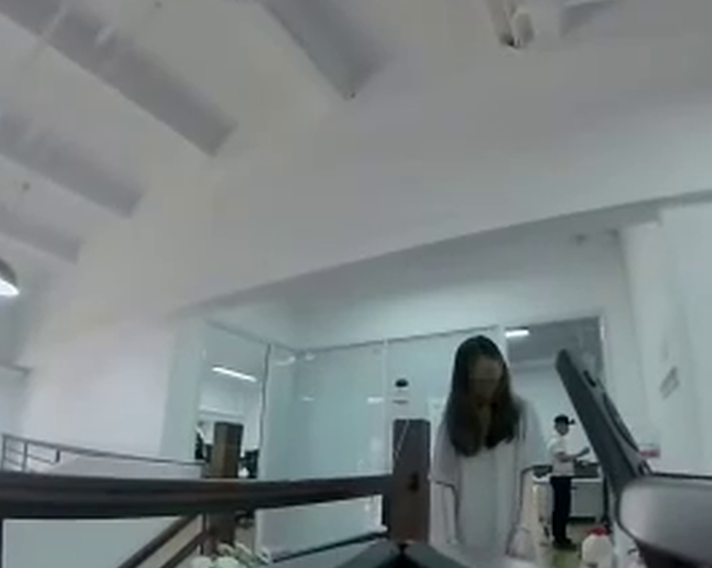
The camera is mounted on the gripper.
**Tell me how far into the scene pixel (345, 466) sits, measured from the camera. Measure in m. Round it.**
Pixel (345, 466) has a depth from the camera of 3.9 metres.

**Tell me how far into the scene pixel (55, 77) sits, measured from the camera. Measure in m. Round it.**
Pixel (55, 77) has a depth from the camera of 2.8 metres.

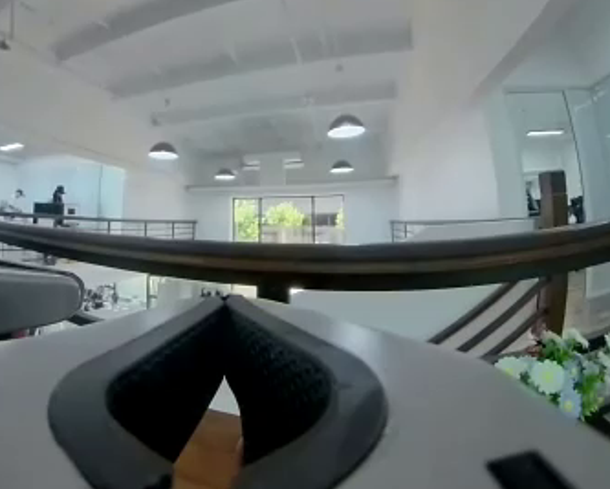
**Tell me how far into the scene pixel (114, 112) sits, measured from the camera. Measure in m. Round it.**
Pixel (114, 112) has a depth from the camera of 4.2 metres.

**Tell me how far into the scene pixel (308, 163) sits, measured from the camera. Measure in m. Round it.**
Pixel (308, 163) has a depth from the camera of 6.1 metres.

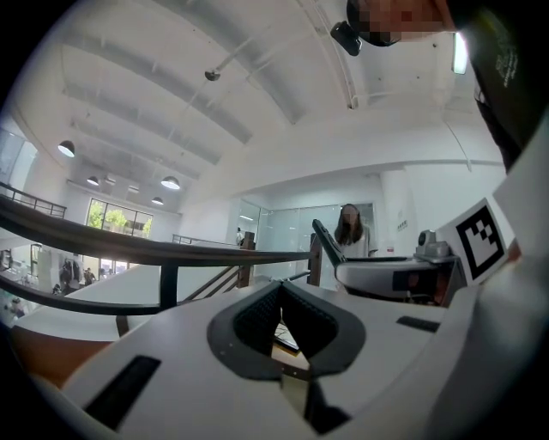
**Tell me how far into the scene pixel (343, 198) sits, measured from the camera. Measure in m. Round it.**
Pixel (343, 198) has a depth from the camera of 3.3 metres.

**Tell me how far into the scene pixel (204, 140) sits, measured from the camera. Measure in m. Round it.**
Pixel (204, 140) has a depth from the camera of 3.0 metres.

